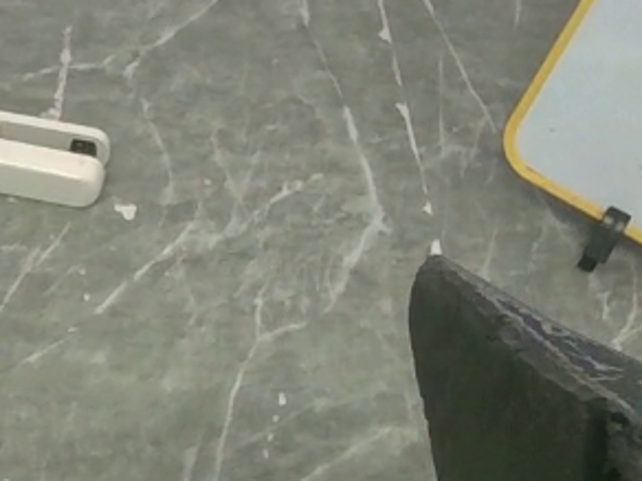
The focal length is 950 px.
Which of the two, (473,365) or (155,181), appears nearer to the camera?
(473,365)

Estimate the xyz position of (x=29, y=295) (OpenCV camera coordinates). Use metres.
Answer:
(-0.149, 0.028, 0.472)

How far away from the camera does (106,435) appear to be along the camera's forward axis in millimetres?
439

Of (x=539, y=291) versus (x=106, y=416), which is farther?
(x=539, y=291)

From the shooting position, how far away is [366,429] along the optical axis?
48.0 centimetres

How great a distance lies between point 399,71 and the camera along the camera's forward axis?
65.4cm

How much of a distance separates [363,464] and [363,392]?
39mm

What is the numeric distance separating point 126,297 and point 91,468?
0.094 metres

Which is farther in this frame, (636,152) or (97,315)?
(636,152)

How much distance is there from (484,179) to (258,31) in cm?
18.0

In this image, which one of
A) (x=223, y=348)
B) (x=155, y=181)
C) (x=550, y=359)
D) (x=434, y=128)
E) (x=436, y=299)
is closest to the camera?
(x=550, y=359)

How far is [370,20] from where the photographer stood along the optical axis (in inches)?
26.81

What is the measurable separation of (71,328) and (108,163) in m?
0.113

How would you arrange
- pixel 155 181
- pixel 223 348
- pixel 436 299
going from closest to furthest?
pixel 436 299 < pixel 223 348 < pixel 155 181

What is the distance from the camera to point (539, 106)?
56.9 centimetres

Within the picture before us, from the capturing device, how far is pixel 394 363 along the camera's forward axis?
507mm

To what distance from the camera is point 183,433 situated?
1.481ft

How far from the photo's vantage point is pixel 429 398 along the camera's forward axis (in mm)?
143

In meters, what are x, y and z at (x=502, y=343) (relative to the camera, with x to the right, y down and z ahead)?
(0.020, 0.011, 0.111)

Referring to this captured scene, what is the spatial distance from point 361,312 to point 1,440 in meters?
0.199

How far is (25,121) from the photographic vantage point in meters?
0.504

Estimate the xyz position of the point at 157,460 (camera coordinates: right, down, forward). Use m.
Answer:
(-0.076, 0.101, 0.440)

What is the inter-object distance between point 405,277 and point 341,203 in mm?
59
